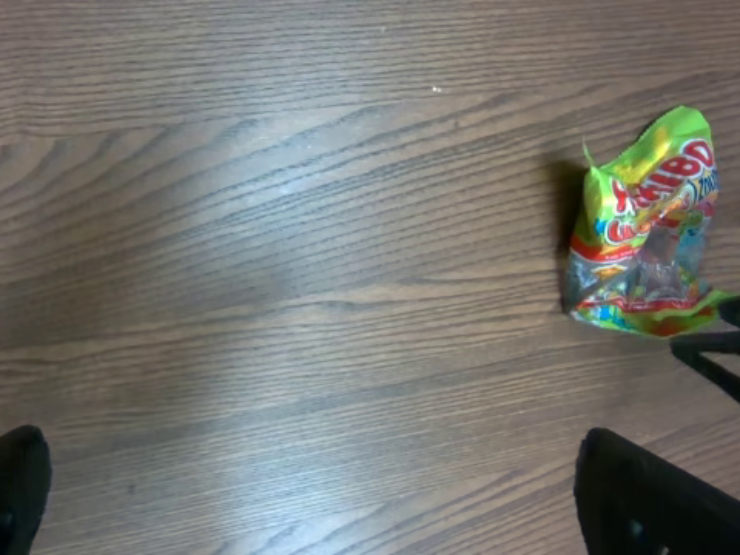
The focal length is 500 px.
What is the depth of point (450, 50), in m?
0.337
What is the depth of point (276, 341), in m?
0.339
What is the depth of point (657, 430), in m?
0.410
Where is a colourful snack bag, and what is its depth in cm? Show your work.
Position in the image: (637, 292)
Opposite edges: (635, 142), (648, 333)
Apparent size = √((648 - 635)² + (333 - 142)²) = 191 px
Physical size ≈ 14.2 cm
Distance = focal length × physical size / apparent size = 500 × 14.2 / 191 = 37.2 cm
